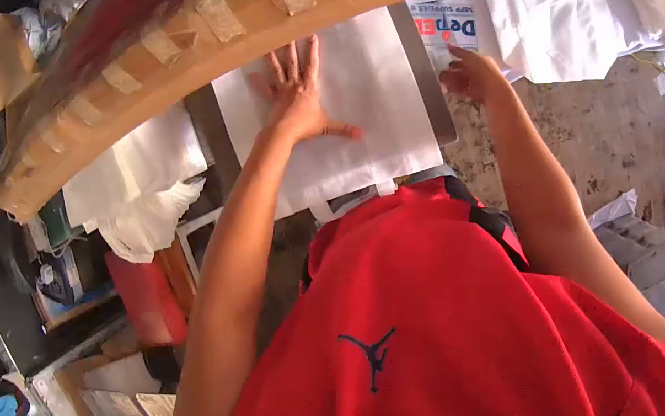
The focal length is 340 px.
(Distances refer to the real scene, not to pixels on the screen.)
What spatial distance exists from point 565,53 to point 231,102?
24.63 inches

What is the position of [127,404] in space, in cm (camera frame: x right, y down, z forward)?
(-74.0, 67.3, 89.4)

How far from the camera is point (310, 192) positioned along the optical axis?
1.775 feet

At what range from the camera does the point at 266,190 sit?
406 millimetres

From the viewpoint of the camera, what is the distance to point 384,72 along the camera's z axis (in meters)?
0.47

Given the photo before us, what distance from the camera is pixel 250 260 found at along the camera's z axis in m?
0.36

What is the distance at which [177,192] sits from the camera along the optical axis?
2.295 ft

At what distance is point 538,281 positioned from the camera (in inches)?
8.74

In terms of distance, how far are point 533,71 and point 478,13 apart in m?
0.15

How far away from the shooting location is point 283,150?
0.43 metres

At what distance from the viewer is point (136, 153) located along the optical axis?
53.8 cm

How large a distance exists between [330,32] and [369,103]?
129mm

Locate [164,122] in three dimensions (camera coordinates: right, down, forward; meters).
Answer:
(-0.334, -0.169, 0.604)

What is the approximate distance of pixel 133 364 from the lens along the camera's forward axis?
1276 millimetres

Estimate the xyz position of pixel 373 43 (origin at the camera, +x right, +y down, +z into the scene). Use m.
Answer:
(0.057, -0.244, 0.463)
